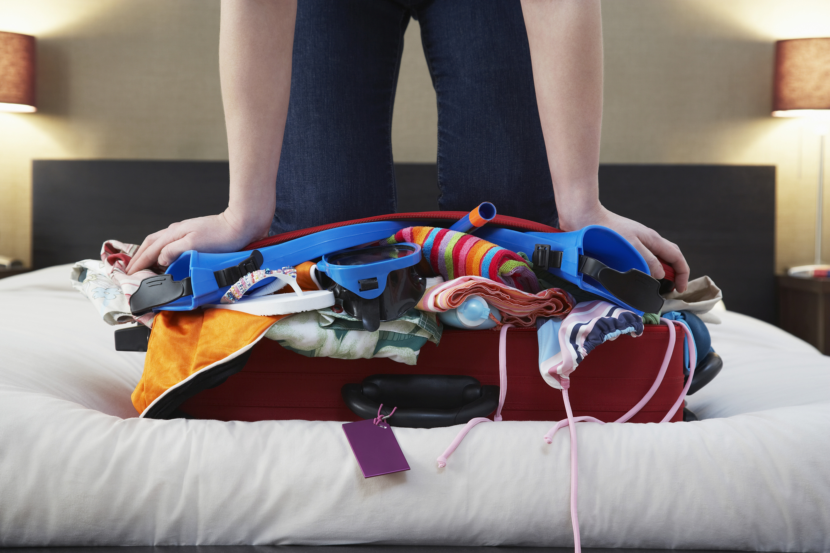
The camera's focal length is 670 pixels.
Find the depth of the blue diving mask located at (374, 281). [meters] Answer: Maybe 0.805 m.
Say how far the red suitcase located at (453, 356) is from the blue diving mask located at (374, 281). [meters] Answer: About 0.153 m, straight-line.
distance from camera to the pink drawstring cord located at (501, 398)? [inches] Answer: It's 33.8 in away.
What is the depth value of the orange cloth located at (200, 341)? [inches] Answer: Looks like 32.1 in.
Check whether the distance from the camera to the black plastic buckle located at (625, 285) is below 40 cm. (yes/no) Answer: No
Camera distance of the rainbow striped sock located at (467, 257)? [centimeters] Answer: Roughly 88.7 cm.
